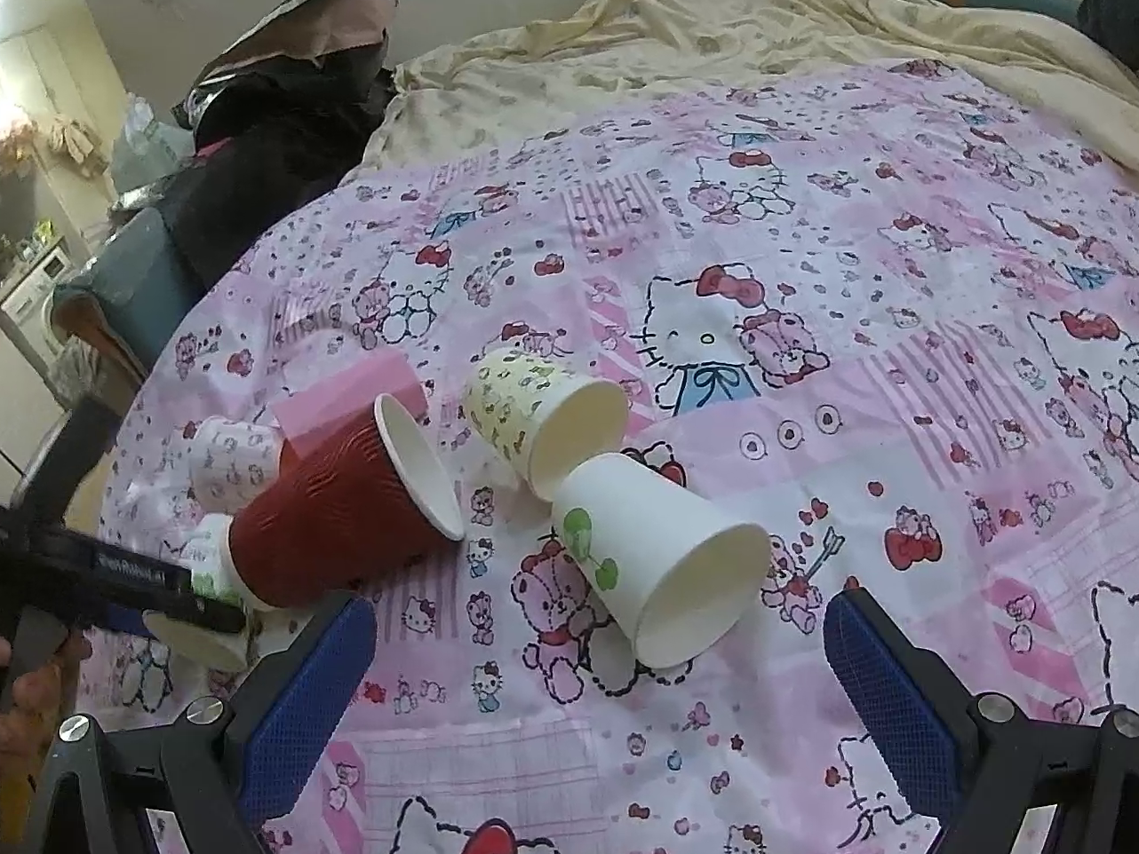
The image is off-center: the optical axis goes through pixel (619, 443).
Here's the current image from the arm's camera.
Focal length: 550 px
Operator: x, y, z in cm of the white paper cup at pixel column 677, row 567 relative to the camera (x right, y down, z forward)?
Robot: (2.7, 4.5, 18.4)
